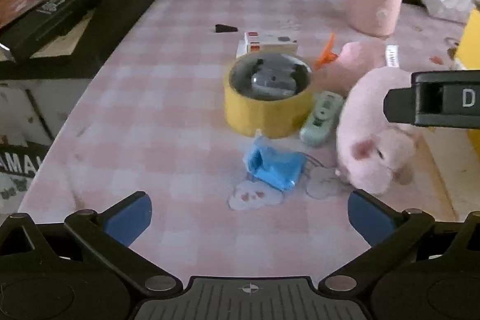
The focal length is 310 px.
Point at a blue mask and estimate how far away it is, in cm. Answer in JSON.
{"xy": [275, 166], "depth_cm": 22.9}
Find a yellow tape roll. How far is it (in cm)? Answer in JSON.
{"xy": [267, 95], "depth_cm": 26.7}
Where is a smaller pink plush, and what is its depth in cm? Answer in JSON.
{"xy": [354, 60], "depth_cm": 30.3}
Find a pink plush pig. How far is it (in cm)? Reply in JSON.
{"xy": [373, 135], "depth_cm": 21.5}
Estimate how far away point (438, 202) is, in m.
0.23
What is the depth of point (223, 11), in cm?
48.1
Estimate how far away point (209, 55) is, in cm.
37.9
